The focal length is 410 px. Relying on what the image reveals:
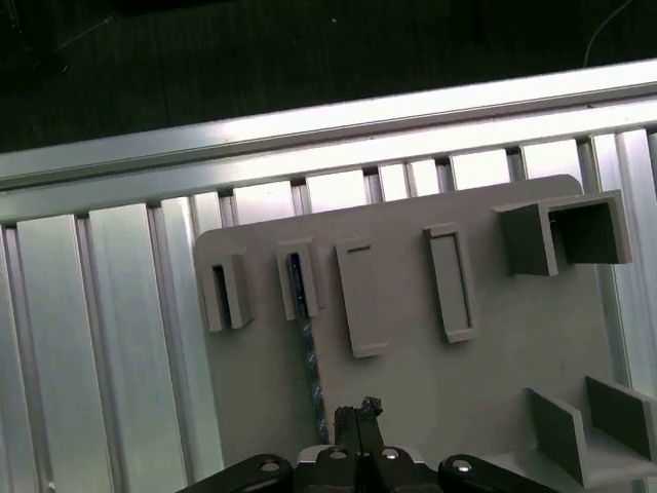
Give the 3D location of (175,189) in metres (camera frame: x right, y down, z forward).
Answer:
(-0.082, -0.034, 0.219)

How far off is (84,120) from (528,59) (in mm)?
1165

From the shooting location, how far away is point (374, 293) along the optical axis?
20.5cm

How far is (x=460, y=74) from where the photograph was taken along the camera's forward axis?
3.444 feet

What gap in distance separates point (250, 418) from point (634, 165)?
0.250 meters

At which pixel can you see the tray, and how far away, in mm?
(411, 390), 213 mm

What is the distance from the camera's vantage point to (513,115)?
0.737 feet

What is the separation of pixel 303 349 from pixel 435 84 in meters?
1.009

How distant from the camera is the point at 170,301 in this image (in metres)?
0.218

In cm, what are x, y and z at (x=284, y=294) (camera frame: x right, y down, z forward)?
(-2.0, 2.0, 18.9)

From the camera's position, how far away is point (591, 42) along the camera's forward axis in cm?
106.3

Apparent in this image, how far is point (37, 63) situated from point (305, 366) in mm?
1236

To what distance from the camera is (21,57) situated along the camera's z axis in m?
1.038

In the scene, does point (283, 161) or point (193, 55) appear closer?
point (283, 161)

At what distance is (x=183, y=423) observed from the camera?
8.55 inches

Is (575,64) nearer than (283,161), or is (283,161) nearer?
(283,161)

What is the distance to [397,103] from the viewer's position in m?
0.219
